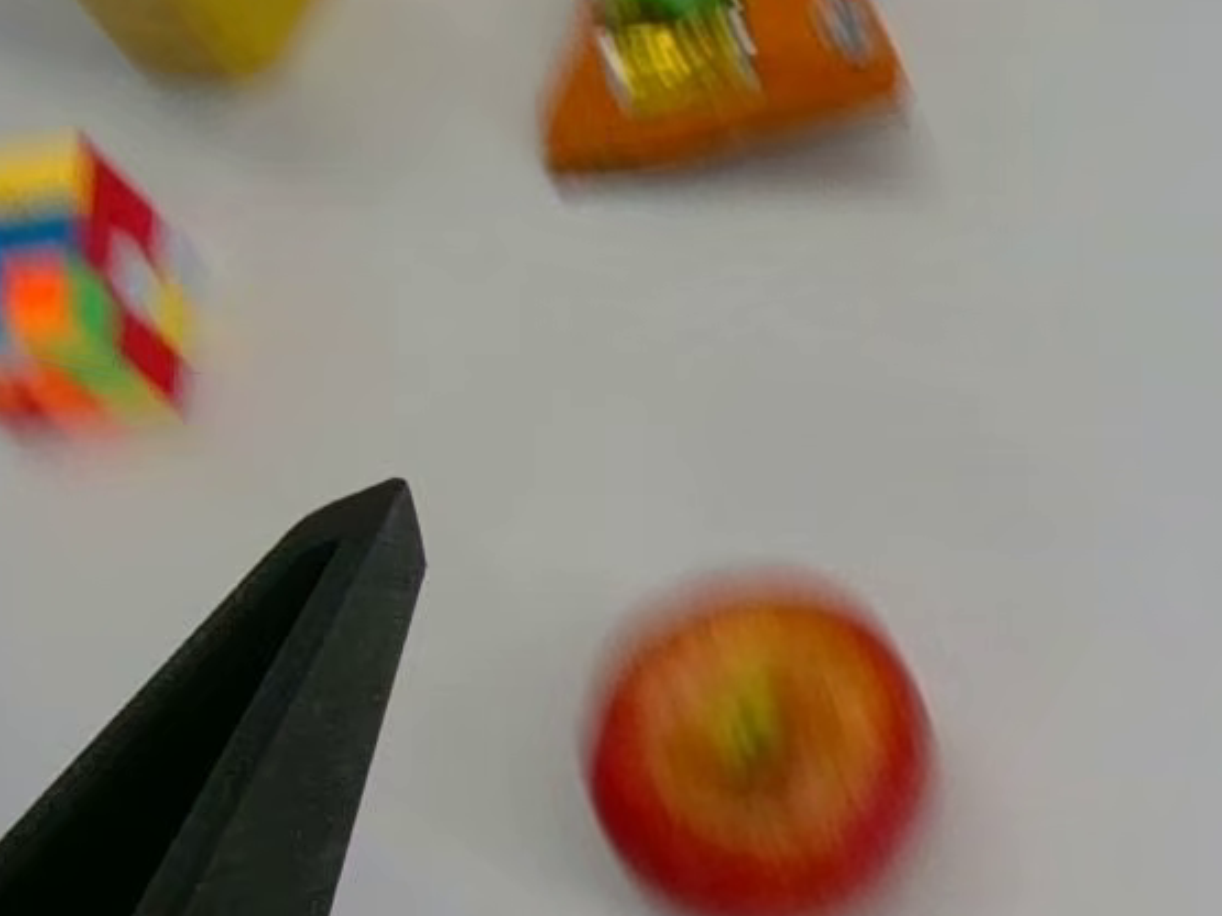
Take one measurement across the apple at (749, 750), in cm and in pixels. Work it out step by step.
True span ≈ 7.7 cm
Edge pixels: (588, 750), (930, 750)
Span in the image = 930 - 588 = 342 px
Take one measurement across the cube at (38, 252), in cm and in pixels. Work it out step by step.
True span ≈ 8.6 cm
Edge pixels: (38, 139), (38, 432)
Span in the image = 432 - 139 = 293 px
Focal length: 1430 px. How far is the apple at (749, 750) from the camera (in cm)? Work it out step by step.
Depth = focal length * true span / span in the image = 1430 * 7.7 / 342 = 32.2 cm
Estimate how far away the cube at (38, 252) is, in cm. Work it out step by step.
Depth = focal length * true span / span in the image = 1430 * 8.6 / 293 = 42.0 cm
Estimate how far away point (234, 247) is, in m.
0.458
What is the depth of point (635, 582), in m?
0.401
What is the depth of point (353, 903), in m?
0.377
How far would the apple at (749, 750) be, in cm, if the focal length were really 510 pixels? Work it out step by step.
Depth = focal length * true span / span in the image = 510 * 7.7 / 342 = 11.5 cm
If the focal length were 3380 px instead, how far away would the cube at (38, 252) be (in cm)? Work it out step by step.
Depth = focal length * true span / span in the image = 3380 * 8.6 / 293 = 99.2 cm
